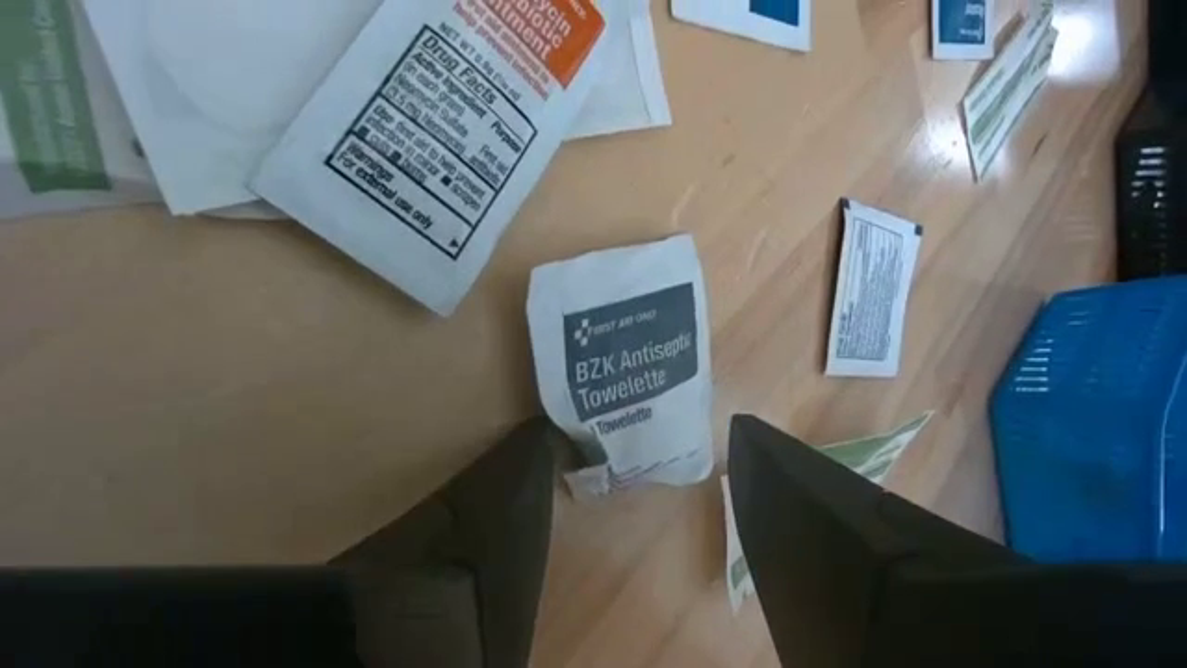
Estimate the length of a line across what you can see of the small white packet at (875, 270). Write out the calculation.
Real size ≈ 5.0 cm
Edge pixels: (865, 377), (882, 211)
Size in the image = √((882 − 865)² + (377 − 211)²) = 167 px
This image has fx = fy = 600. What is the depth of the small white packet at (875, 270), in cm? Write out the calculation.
Distance = focal length × real size / size in the image = 600 × 5.0 / 167 = 18.0 cm
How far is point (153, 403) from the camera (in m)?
0.07
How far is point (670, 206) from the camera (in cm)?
12.4
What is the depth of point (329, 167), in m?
0.08
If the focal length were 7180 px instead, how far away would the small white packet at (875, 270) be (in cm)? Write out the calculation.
Distance = focal length × real size / size in the image = 7180 × 5.0 / 167 = 215.0 cm
